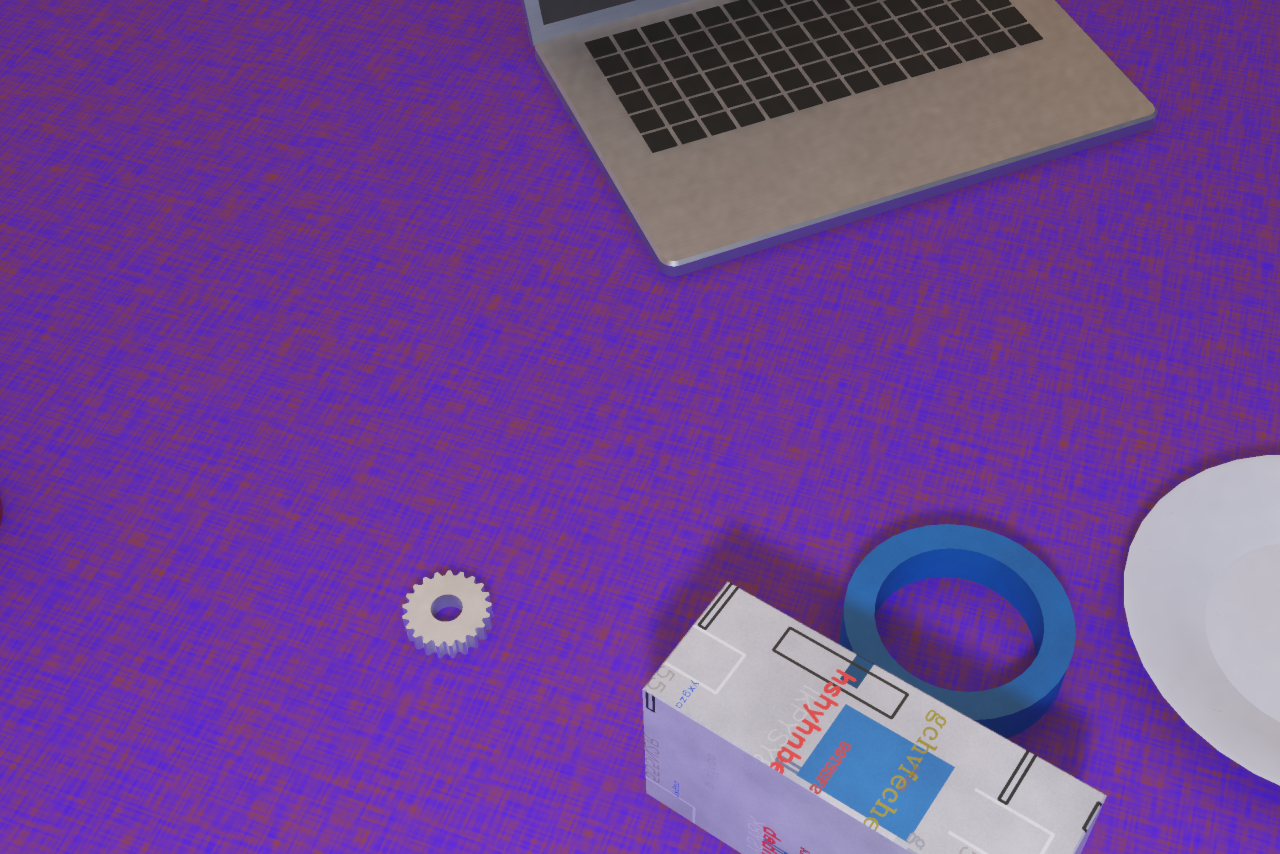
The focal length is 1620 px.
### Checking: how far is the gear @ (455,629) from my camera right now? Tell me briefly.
Somewhere near 75.2 cm.

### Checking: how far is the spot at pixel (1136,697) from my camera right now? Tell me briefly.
Somewhere near 73.5 cm.

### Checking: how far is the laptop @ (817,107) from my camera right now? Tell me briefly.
Somewhere near 97.5 cm.

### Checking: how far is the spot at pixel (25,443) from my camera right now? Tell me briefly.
Somewhere near 84.0 cm.

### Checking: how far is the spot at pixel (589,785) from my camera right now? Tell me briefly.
Somewhere near 71.3 cm.

